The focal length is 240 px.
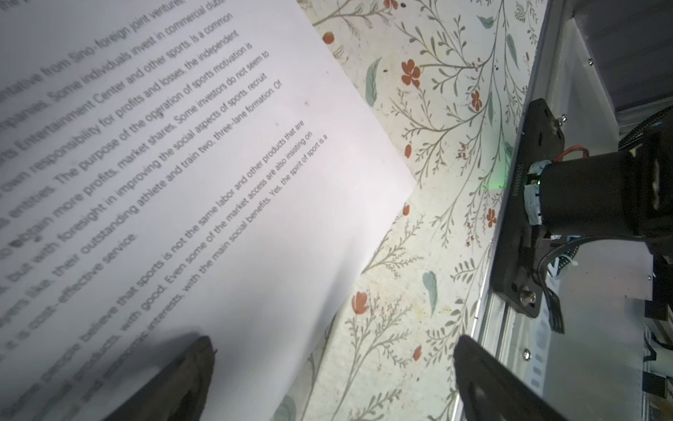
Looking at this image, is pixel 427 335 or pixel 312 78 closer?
pixel 312 78

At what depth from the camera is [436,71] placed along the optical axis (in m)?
0.182

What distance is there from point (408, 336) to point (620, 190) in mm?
185

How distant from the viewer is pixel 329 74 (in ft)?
0.438

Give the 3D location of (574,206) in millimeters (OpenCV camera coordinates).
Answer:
(191, -3, 200)

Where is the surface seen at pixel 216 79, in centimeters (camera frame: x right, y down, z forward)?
(-5.1, -5.2, 10.3)

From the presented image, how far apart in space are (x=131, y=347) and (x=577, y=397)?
0.423 metres

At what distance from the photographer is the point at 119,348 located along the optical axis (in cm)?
8.3

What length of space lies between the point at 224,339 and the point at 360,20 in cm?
17.3

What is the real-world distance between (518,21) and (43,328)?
15.61 inches

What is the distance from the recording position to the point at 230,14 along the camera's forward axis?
0.108 meters

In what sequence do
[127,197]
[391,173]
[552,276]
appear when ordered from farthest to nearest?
[552,276] → [391,173] → [127,197]

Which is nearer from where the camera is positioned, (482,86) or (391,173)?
(391,173)

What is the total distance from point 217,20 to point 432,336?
0.666 feet

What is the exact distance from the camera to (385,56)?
6.15 inches

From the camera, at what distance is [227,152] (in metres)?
0.104

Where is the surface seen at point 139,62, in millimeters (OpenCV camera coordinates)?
(-73, -51, 90)

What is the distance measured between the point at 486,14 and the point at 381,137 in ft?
0.592

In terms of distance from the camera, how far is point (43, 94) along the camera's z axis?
76 mm

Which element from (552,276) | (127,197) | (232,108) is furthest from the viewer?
(552,276)

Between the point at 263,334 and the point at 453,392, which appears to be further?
the point at 453,392

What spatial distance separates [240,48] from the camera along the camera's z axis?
109 millimetres

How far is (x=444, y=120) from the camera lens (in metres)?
0.184
